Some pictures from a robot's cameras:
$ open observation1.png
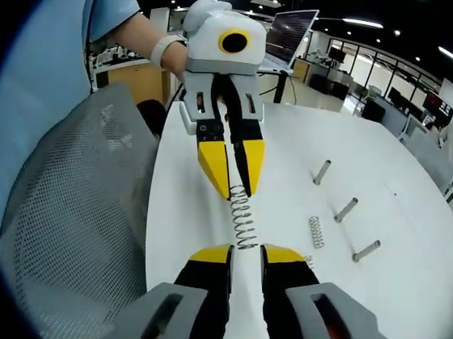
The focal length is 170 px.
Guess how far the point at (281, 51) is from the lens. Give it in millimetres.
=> 476
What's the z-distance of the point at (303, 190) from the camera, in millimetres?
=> 293
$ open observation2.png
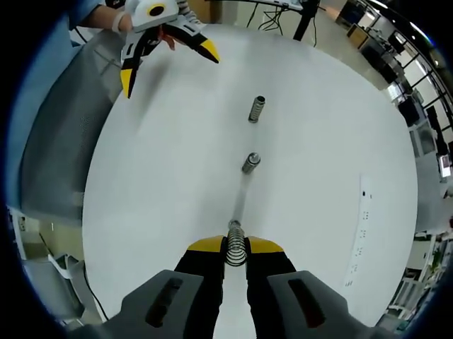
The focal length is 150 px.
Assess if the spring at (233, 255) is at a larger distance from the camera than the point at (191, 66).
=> no
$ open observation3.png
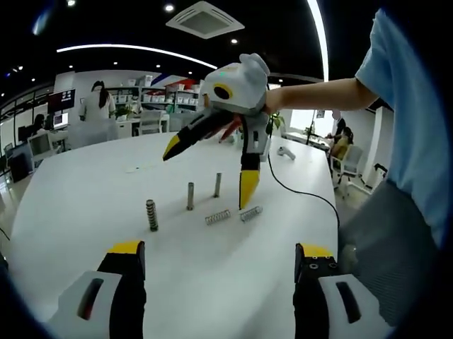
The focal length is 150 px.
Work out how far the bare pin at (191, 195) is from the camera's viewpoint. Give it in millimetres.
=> 281
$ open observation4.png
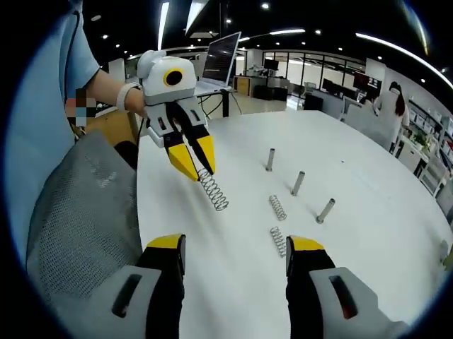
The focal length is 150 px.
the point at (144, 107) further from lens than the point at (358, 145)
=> no
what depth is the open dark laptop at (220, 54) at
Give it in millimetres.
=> 504
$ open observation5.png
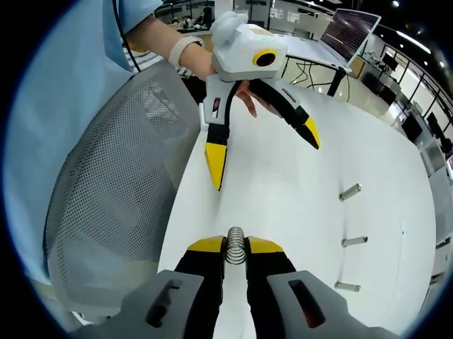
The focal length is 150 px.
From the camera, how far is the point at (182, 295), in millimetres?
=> 43
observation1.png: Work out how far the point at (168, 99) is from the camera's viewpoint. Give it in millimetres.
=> 2201
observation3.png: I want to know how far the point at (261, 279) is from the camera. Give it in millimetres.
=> 163
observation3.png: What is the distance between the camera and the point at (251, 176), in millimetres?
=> 175
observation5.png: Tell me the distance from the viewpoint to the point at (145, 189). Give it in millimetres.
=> 223
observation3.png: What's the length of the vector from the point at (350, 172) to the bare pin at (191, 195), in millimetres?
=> 2767
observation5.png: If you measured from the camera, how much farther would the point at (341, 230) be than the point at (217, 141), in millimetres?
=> 51
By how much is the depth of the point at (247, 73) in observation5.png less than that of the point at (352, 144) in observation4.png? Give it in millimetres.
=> 384
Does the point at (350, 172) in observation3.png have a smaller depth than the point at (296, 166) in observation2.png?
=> no
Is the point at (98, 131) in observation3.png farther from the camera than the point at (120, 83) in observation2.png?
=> yes
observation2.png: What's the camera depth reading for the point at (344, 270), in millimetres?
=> 199
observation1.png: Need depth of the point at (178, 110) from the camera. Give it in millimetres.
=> 486
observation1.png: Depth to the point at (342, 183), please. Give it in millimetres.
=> 313
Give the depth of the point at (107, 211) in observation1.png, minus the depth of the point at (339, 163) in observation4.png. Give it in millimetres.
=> -201
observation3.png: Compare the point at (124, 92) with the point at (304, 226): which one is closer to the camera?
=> point at (304, 226)
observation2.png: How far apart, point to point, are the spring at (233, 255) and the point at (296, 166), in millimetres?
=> 182
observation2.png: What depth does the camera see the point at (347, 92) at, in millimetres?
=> 291
